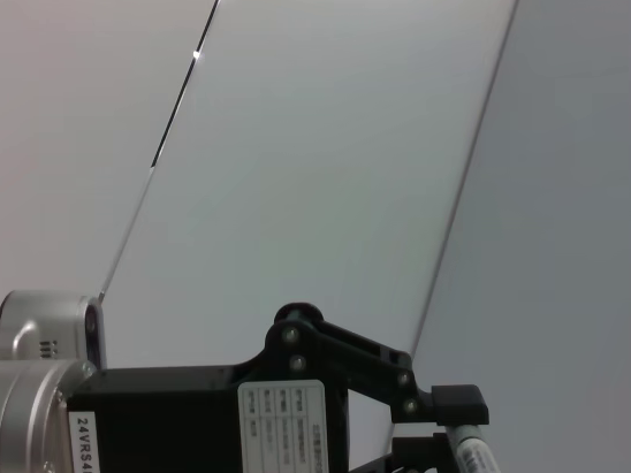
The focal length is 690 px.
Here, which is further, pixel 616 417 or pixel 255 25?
pixel 255 25

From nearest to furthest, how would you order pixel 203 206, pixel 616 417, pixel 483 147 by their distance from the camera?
pixel 616 417 < pixel 203 206 < pixel 483 147

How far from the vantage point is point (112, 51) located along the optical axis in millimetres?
700

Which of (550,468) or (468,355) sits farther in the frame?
(468,355)

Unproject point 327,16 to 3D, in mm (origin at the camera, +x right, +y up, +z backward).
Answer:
(14, 250, -790)

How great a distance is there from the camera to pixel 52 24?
67.8cm

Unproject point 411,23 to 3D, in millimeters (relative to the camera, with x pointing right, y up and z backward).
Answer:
(115, 255, -829)

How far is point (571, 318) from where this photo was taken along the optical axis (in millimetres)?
638

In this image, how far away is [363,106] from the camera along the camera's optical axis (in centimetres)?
80.3

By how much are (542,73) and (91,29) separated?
49.1 cm

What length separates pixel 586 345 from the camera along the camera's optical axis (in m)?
0.613

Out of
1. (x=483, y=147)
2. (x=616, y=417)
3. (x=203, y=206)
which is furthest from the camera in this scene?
(x=483, y=147)

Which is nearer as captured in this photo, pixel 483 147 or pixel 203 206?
pixel 203 206

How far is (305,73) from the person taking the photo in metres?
0.779

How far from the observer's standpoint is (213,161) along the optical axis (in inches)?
29.08

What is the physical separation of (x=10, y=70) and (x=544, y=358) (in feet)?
1.848

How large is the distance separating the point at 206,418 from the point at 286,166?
548 mm

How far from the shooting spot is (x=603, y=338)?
1.971 feet

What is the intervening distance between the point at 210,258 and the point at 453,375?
0.286 metres

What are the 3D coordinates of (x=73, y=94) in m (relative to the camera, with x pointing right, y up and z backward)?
(-0.233, 0.137, -0.684)

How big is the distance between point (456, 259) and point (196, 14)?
15.56 inches

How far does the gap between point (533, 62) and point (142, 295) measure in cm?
51.7

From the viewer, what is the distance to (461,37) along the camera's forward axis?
2.804 ft
